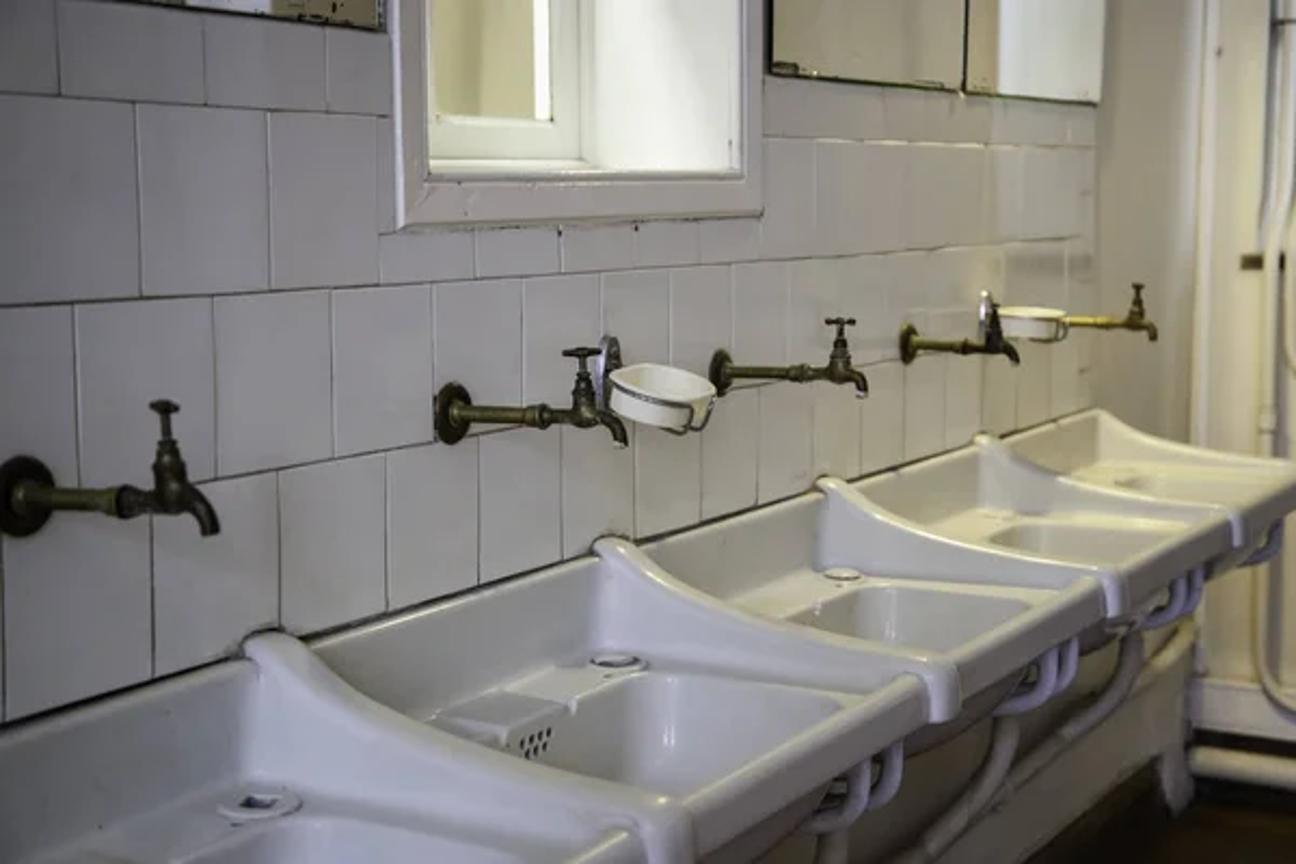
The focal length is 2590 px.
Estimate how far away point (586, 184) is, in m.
2.71
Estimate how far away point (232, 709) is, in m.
2.35
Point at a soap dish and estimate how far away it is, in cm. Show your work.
Location: (662, 396)
Edge pixels: (612, 385), (713, 407)
Size in the image = √((713 - 612)² + (407 - 385)²) = 103 px
Physical size ≈ 10.5 cm
Depth = focal length × physical size / size in the image = 2590 × 10.5 / 103 = 264.0 cm
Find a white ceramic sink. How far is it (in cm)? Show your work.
Location: (646, 696)
Edge pixels: (318, 644), (901, 739)
Size in the image = √((901 - 318)² + (739 - 644)²) = 591 px
Physical size ≈ 59.3 cm
Depth = focal length × physical size / size in the image = 2590 × 59.3 / 591 = 259.9 cm
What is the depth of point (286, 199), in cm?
237.1
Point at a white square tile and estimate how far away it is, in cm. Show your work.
Location: (217, 575)
Edge pixels: (169, 672), (262, 474)
Size in the image = √((262 - 169)² + (672 - 474)²) = 219 px
Physical size ≈ 19.9 cm
Depth = focal length × physical size / size in the image = 2590 × 19.9 / 219 = 235.3 cm
